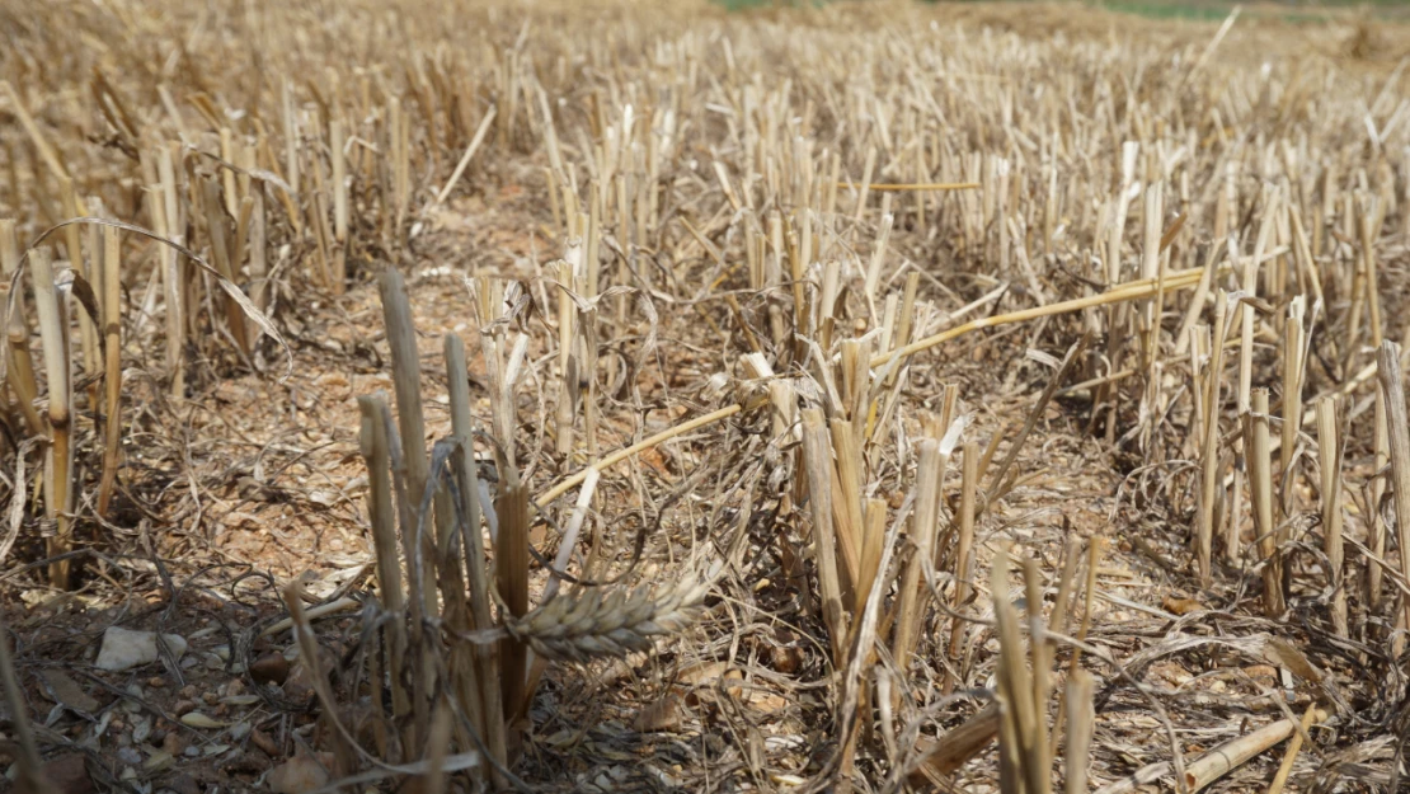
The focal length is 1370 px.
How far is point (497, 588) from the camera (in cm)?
38.0
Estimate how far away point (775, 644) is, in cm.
46.1
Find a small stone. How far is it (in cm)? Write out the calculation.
Position in the image: (132, 649)
Opposite edges: (98, 652), (184, 643)
Apparent size = sqrt((184 - 98)^2 + (652 - 643)^2) = 86 px
True size ≈ 2.9 cm
Distance = focal length * true size / apparent size = 1370 * 2.9 / 86 = 46.2 cm
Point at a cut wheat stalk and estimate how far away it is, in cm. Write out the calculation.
Position in the image: (476, 550)
Opposite edges: (451, 334), (498, 779)
Apparent size = sqrt((498 - 451)^2 + (779 - 334)^2) = 447 px
True size ≈ 12.0 cm
Distance = focal length * true size / apparent size = 1370 * 12.0 / 447 = 36.8 cm
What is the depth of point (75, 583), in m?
0.49
